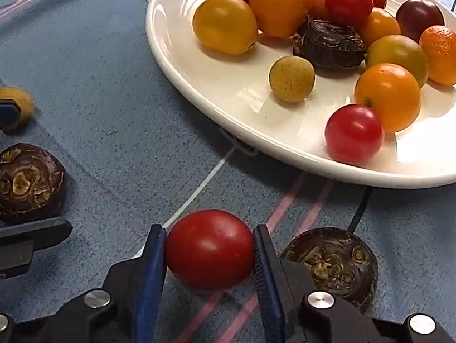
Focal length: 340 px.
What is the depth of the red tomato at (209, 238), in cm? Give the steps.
Actual size ~ 2.8 cm
Edges: (209, 209), (209, 291)
Size in the image = 291 - 209 = 82 px
Depth = focal length * actual size / size in the image = 340 * 2.8 / 82 = 11.6 cm
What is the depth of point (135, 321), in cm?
7.4
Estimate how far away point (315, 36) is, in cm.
19.5
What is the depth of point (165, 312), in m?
0.129
